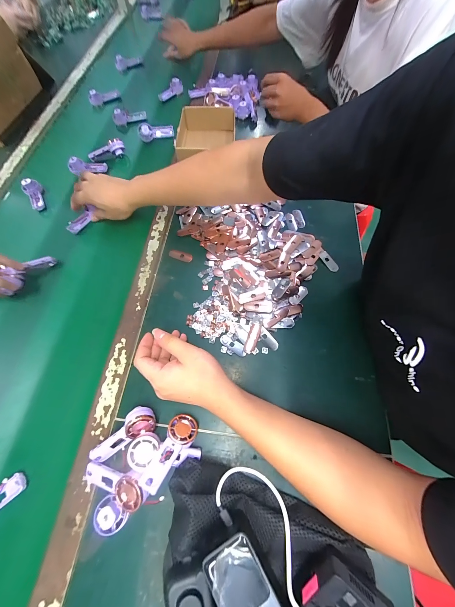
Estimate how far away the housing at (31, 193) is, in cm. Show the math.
Edge pixels: (26, 178), (44, 210)
True size: about 8.7 cm
Size in pixels = sqrt((44 - 26)^2 + (210 - 178)^2) = 37 px
Focal length: about 230 px
Distance from the camera = focal length * true size / size in pixels = 230 * 8.7 / 37 = 54.1 cm
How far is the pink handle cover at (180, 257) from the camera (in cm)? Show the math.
Edge pixels: (168, 252), (192, 259)
True size: about 5.0 cm
Size in pixels = sqrt((192 - 168)^2 + (259 - 252)^2) = 25 px
Distance from the camera = focal length * true size / size in pixels = 230 * 5.0 / 25 = 46.0 cm
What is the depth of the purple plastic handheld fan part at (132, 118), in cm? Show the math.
Edge pixels: (112, 117), (147, 117)
True size: about 9.7 cm
Size in pixels = 147 - 112 = 35 px
Distance from the camera = focal length * true size / size in pixels = 230 * 9.7 / 35 = 63.7 cm
